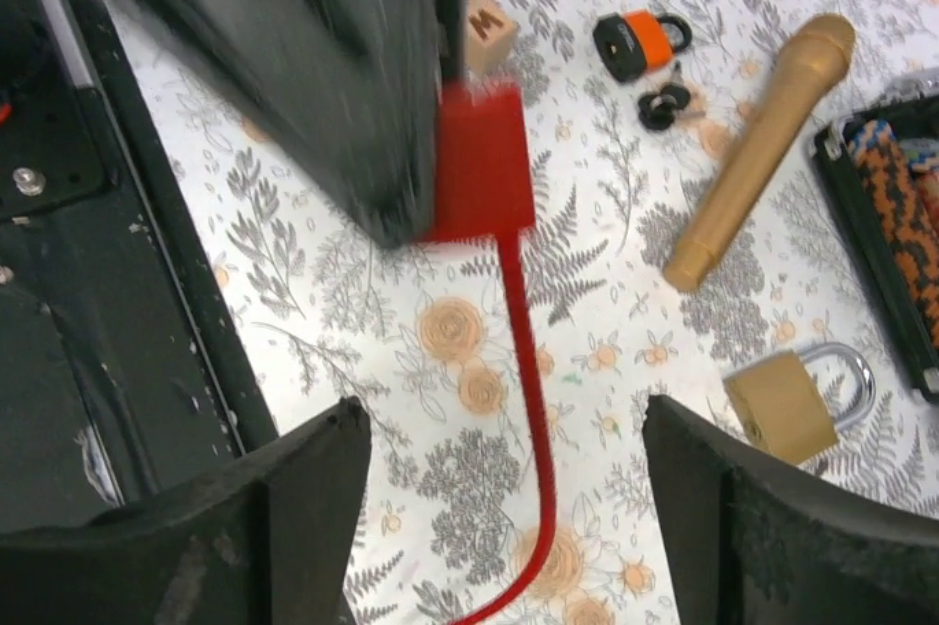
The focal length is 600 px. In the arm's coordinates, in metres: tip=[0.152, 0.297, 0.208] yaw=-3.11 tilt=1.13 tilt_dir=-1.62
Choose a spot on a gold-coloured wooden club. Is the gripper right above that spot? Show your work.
Gold-coloured wooden club: pixel (758, 152)
Spot straight below the gripper: (452, 453)
Gap right in the picture ≈ 0.196 m
Gap up in the picture ≈ 0.195 m
Picture right, in the arm's axes = (cos(yaw), sin(yaw)) = (cos(-3.11), sin(-3.11)) = (-1.000, -0.032)
Picture up, in the arm's axes = (-sin(yaw), cos(yaw)) = (0.032, -1.000)
Move = gap right × picture right + gap up × picture up = 0.196 × (-1.000, -0.032) + 0.195 × (0.032, -1.000) = (-0.190, -0.201) m
Target = tip + move = (0.152, 0.297) + (-0.190, -0.201) = (-0.038, 0.096) m
Distance to move = √((-0.190)² + (-0.201)²) = 0.277 m
Lined up (within 0.02 m)? 0.277 ≥ 0.02, so no
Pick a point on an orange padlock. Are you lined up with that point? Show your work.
Orange padlock: pixel (631, 40)
Spot straight below the gripper: (452, 453)
Gap right in the picture ≈ 0.114 m
Gap up in the picture ≈ 0.275 m
Picture right, in the arm's axes = (cos(yaw), sin(yaw)) = (cos(-3.11), sin(-3.11)) = (-1.000, -0.032)
Picture up, in the arm's axes = (-sin(yaw), cos(yaw)) = (0.032, -1.000)
Move = gap right × picture right + gap up × picture up = 0.114 × (-1.000, -0.032) + 0.275 × (0.032, -1.000) = (-0.105, -0.279) m
Target = tip + move = (0.152, 0.297) + (-0.105, -0.279) = (0.047, 0.018) m
Distance to move = √((-0.105)² + (-0.279)²) = 0.298 m
Lined up (within 0.02 m)? 0.298 ≥ 0.02, so no
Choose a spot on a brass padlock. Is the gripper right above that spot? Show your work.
Brass padlock: pixel (783, 405)
Spot straight below the gripper: (452, 453)
Gap right in the picture ≈ 0.205 m
Gap up in the picture ≈ 0.031 m
Picture right, in the arm's axes = (cos(yaw), sin(yaw)) = (cos(-3.11), sin(-3.11)) = (-1.000, -0.032)
Picture up, in the arm's axes = (-sin(yaw), cos(yaw)) = (0.032, -1.000)
Move = gap right × picture right + gap up × picture up = 0.205 × (-1.000, -0.032) + 0.031 × (0.032, -1.000) = (-0.204, -0.038) m
Target = tip + move = (0.152, 0.297) + (-0.204, -0.038) = (-0.052, 0.259) m
Distance to move = √((-0.204)² + (-0.038)²) = 0.208 m
Lined up (within 0.02 m)? 0.208 ≥ 0.02, so no
